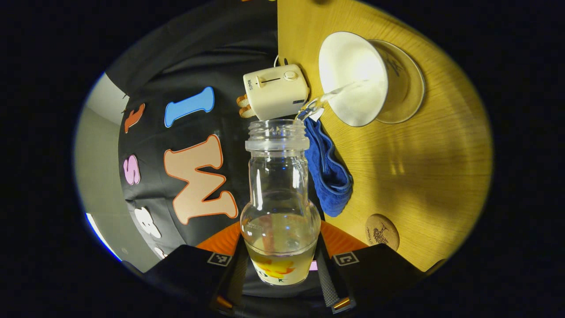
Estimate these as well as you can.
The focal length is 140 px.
* **range to the coaster at pixel [382, 231] (cm):** 17.3
* **range to pixel [172, 183] (cm):** 50.5
* **range to pixel [220, 235] (cm):** 9.2
* **range to pixel [216, 97] (cm):** 56.3
* **range to pixel [273, 84] (cm):** 33.1
* **range to pixel [243, 92] (cm):** 57.5
* **range to pixel [365, 251] (cm):** 6.1
